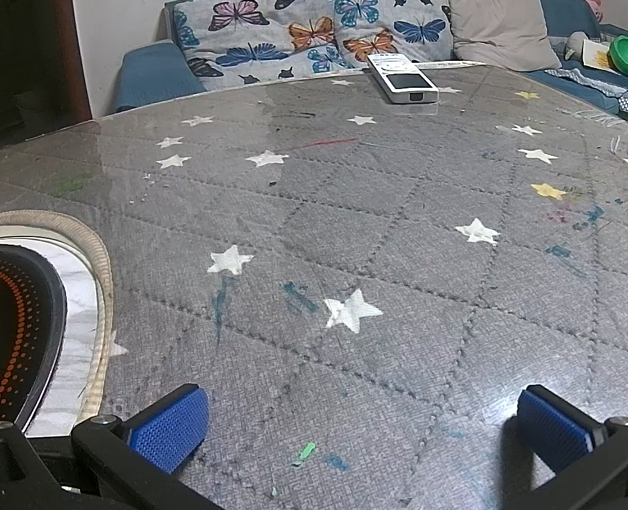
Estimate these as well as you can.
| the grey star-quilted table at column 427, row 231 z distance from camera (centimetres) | 24 |
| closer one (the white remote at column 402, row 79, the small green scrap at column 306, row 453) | small green scrap |
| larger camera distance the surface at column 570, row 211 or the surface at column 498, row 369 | surface at column 570, row 211 |
